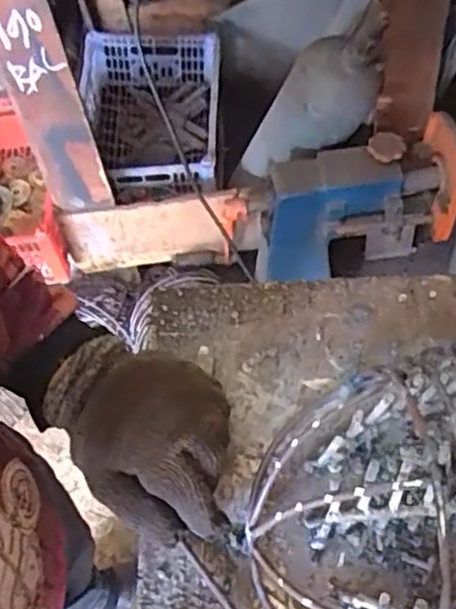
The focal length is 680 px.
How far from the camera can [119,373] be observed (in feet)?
1.47

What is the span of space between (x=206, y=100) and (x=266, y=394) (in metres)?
1.38

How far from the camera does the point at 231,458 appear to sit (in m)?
0.47

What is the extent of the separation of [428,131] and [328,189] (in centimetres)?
24.0

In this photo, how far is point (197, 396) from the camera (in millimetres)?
434

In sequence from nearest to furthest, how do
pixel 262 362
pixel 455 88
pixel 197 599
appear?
1. pixel 197 599
2. pixel 262 362
3. pixel 455 88

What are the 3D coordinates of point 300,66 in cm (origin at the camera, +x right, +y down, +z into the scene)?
(12.9, -40.8, 124.5)

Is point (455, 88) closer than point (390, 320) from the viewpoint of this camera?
No

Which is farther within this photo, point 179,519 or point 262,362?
point 262,362

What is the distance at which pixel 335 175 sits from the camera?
127.0 cm

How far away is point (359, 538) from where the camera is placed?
0.43m

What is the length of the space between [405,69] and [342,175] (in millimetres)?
253

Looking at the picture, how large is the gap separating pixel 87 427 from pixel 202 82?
147.3 cm

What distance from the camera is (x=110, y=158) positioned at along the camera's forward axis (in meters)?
1.71

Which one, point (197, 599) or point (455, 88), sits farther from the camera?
point (455, 88)

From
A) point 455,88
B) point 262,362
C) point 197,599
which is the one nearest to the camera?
point 197,599

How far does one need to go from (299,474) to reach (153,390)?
4.56 inches

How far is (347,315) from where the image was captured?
523mm

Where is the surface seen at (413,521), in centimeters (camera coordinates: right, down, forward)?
(12.2, 14.4, 43.1)

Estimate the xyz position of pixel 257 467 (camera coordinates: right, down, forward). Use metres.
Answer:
(0.020, 0.114, 0.463)

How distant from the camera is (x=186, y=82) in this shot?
1768 millimetres

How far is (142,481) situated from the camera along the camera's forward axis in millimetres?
414

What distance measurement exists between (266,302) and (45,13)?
2.646 ft
